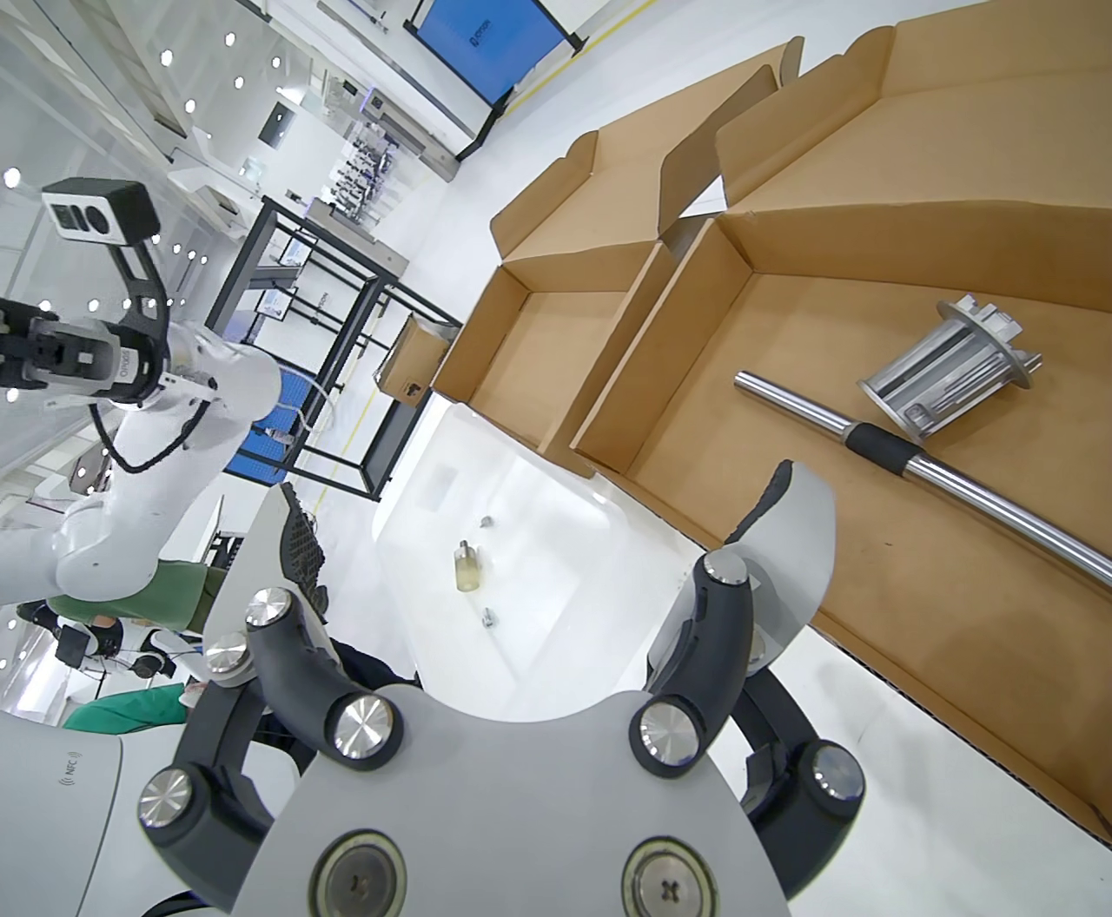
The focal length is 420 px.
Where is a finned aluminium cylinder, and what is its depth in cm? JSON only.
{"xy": [951, 369], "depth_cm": 17.6}
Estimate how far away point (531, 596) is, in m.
0.40
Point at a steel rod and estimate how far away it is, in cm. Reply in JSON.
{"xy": [912, 461], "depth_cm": 19.9}
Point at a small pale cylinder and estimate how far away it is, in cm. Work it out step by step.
Position in the image: (468, 566)
Edges: (466, 540), (469, 591)
Size in the image = √((469 - 466)² + (591 - 540)²) = 51 px
Actual size ≈ 5.7 cm
Distance from the camera = focal length × actual size / size in the image = 420 × 5.7 / 51 = 46.9 cm
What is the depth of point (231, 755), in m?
0.07
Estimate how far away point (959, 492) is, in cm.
17.8
